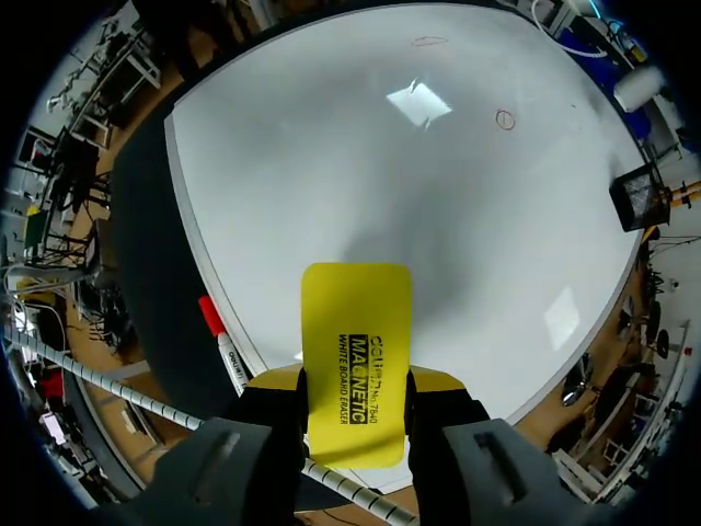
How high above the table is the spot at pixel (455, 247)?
roughly 0.000 meters
